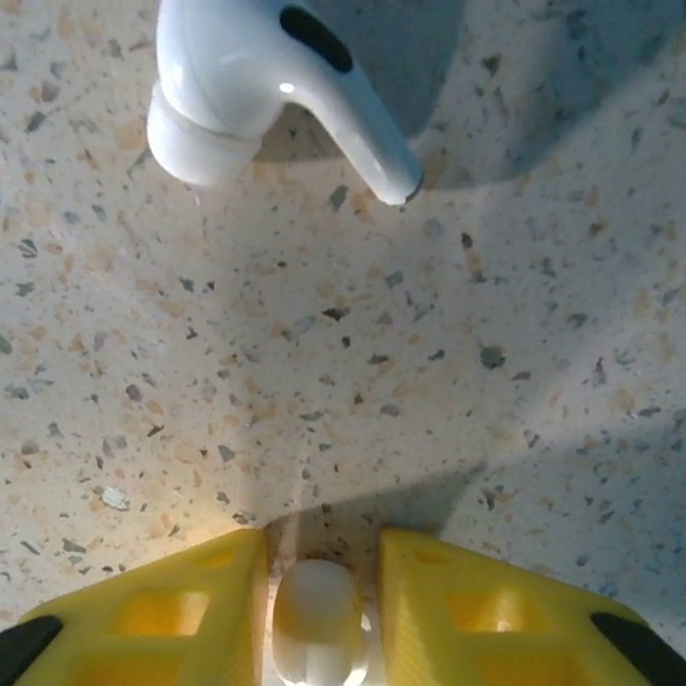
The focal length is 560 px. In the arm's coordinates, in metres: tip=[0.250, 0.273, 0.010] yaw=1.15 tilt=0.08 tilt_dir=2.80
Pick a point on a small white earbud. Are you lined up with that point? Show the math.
Small white earbud: at (319, 626)
Where the gripper would land: (321, 556)
Offset right in the image: about -0.001 m
Offset up in the image: about -0.006 m
Image right, in the arm's axes = (cos(yaw), sin(yaw)) = (cos(1.15), sin(1.15)) = (0.408, 0.913)
Image up, in the arm's axes = (-sin(yaw), cos(yaw)) = (-0.913, 0.408)
Move = offset right * image right + offset up * image up = -0.001 * (0.408, 0.913) + (-0.006) * (-0.913, 0.408) = (0.005, -0.003) m
New position = tip + move = (0.250, 0.273) + (0.005, -0.003) = (0.255, 0.270) m
Length of the move = sqrt(0.005^2 + (-0.003)^2) = 0.006 m
Lined up (within 0.02 m)? 0.006 < 0.02, so yes
